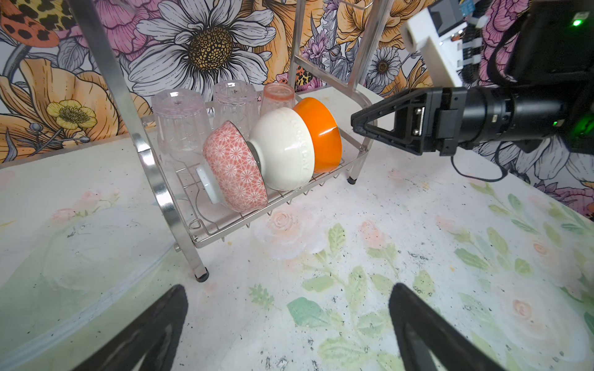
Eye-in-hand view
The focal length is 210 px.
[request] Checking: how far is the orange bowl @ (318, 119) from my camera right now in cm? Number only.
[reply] 28.9
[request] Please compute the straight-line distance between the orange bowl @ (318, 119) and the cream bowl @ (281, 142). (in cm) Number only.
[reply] 6.9
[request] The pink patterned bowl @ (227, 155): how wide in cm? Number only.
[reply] 4.8
